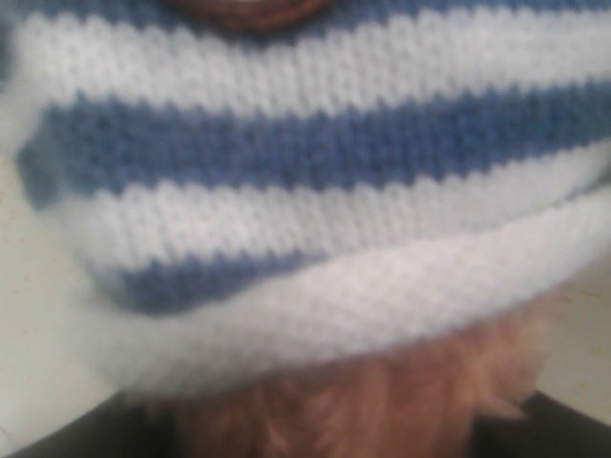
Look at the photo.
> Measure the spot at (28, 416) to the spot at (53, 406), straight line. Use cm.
That's roughly 4.6 centimeters.
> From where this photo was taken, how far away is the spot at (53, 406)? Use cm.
37.9 centimeters.
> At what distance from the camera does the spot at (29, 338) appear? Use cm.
The spot at (29, 338) sits about 36.6 centimeters away.
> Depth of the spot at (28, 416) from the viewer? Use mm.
Looks like 403 millimeters.
